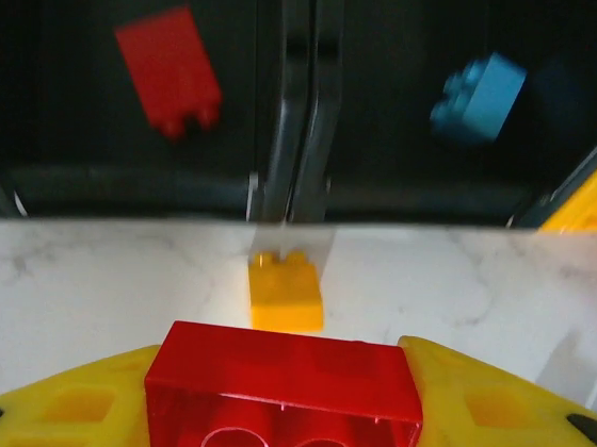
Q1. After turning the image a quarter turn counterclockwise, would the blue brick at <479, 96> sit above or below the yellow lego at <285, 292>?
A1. Above

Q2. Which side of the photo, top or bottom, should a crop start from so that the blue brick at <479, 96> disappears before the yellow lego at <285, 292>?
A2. Top

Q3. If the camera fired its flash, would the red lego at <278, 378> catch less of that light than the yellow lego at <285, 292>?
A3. No

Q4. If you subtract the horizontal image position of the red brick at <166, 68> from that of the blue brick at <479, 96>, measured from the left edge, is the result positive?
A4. Yes

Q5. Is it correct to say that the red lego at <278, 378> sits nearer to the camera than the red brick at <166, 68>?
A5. Yes

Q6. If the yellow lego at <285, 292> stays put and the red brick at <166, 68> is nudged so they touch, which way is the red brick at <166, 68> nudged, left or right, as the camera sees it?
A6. Right

